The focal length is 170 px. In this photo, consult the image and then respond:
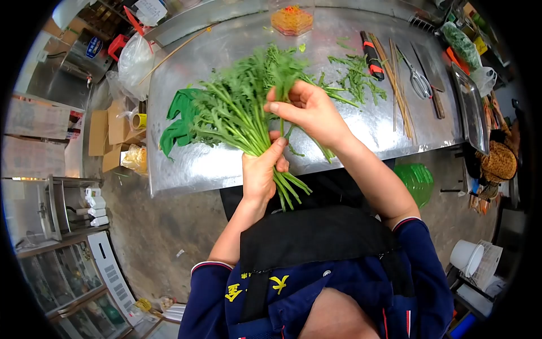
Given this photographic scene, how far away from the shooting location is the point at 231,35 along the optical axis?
440 mm

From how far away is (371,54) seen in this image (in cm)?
37.8

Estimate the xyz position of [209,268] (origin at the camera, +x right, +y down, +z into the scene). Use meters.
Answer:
(-0.100, 0.170, 0.257)

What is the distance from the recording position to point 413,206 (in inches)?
8.71

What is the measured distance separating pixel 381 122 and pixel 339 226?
0.329m

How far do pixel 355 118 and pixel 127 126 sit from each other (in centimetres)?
149.7

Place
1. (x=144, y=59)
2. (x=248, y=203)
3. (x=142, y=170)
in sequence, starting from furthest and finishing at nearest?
(x=142, y=170) → (x=144, y=59) → (x=248, y=203)

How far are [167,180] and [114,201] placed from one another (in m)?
1.707

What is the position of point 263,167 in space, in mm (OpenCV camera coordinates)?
(-4, -5, 264)

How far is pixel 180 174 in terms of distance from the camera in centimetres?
44.6

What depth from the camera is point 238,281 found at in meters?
0.198

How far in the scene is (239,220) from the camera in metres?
0.291

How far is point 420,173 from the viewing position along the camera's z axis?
791mm

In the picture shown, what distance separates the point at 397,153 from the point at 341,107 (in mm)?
208

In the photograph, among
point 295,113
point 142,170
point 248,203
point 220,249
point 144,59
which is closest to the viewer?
point 295,113

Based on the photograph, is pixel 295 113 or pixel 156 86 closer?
pixel 295 113

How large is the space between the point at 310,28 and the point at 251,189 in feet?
1.770

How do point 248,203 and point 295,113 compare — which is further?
point 248,203

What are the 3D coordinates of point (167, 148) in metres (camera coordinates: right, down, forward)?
(-0.293, -0.065, 0.451)

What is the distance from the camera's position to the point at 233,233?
11.81 inches

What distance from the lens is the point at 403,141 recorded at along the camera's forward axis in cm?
37.4

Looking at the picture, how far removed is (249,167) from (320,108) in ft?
0.458
